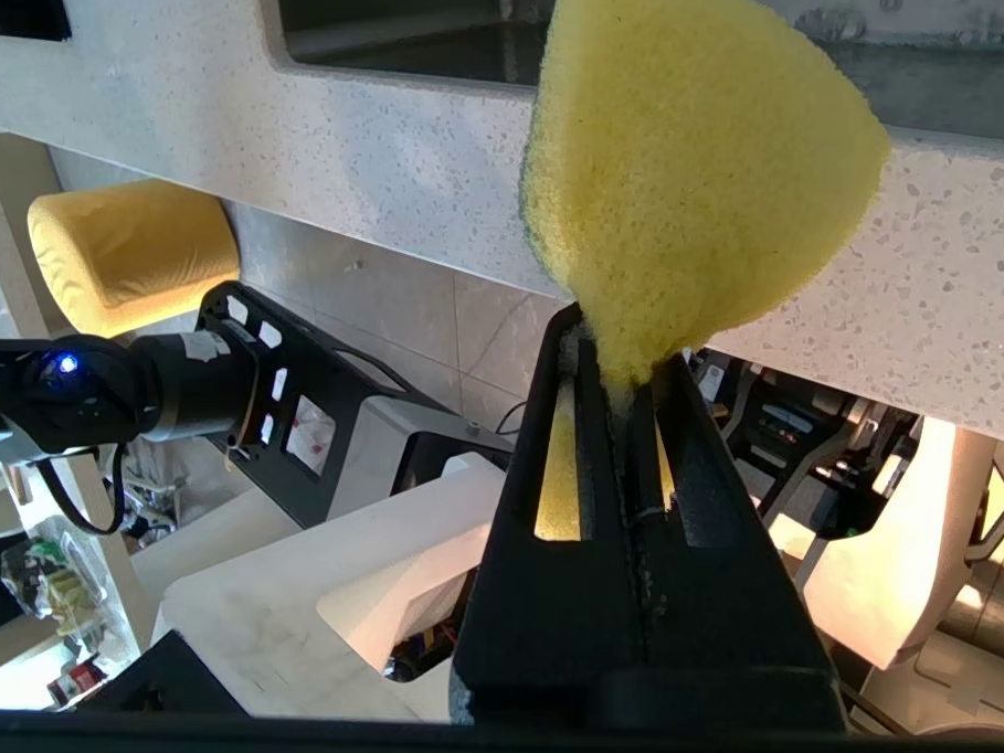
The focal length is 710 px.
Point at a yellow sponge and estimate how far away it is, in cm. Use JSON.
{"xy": [131, 241], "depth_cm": 193.9}
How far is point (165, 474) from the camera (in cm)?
352.5
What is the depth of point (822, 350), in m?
0.29
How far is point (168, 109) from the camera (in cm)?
53.7
